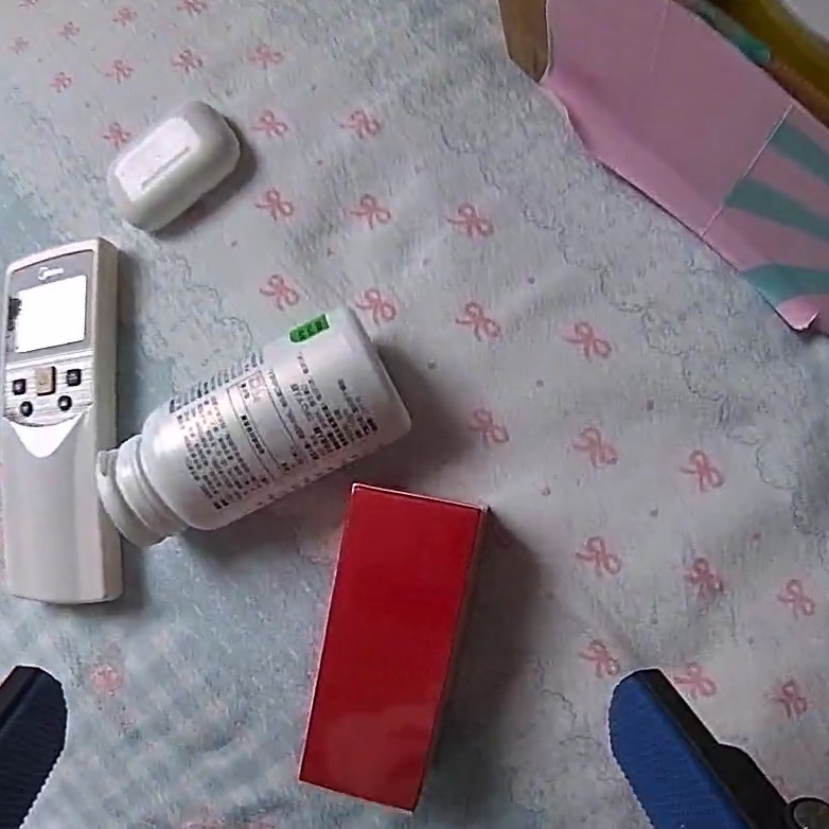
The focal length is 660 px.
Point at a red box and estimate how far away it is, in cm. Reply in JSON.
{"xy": [397, 648], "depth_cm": 19.4}
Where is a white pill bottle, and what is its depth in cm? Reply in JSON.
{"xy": [262, 430], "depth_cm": 20.3}
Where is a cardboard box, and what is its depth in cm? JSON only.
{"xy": [683, 86], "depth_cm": 14.3}
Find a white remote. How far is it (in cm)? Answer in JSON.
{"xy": [57, 420], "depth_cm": 25.5}
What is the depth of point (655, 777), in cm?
8.9
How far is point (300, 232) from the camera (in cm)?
24.2
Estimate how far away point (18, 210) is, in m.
0.276
